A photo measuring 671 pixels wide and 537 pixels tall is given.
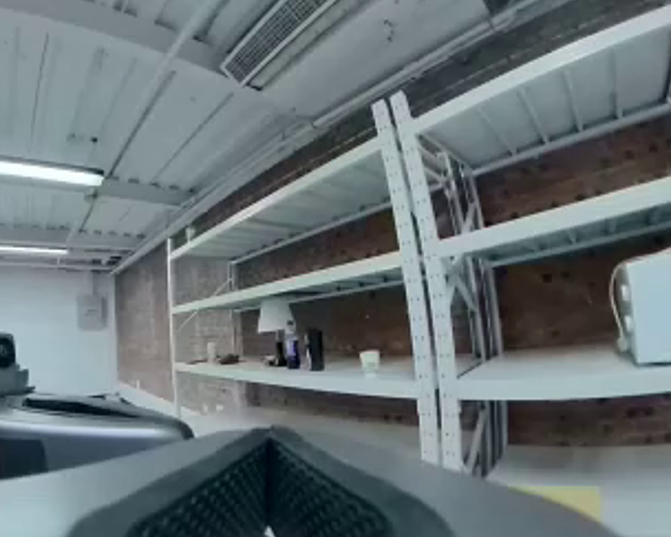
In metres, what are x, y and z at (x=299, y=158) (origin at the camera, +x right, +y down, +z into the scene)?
(-0.258, -0.834, 2.426)

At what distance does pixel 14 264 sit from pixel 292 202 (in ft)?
18.581

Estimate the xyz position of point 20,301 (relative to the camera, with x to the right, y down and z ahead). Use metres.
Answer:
(-5.272, 0.586, 4.085)

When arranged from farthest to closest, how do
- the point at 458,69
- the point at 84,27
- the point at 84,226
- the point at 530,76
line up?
the point at 84,226
the point at 458,69
the point at 84,27
the point at 530,76

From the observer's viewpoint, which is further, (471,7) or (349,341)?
(349,341)

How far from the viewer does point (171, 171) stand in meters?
3.056

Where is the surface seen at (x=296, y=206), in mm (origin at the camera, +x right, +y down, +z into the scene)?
(-201, -333, 1757)

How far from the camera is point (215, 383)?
290.8cm

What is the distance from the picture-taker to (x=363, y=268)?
1.201 metres

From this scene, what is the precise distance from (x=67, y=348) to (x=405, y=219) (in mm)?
6310

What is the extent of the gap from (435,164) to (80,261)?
6156mm

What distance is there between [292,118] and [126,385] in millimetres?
5399

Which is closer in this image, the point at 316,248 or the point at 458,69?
the point at 458,69

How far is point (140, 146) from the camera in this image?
2.518 m

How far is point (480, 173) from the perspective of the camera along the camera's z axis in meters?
1.530

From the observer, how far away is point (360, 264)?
3.963 ft

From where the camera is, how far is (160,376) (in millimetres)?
4012

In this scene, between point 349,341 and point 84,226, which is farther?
point 84,226

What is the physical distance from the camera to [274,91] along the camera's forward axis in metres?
1.790

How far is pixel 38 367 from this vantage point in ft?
13.619

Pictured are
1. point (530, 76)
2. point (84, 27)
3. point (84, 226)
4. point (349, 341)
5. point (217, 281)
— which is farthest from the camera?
point (84, 226)

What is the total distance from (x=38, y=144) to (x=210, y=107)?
5.146 feet

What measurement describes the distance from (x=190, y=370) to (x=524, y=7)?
2.842 m
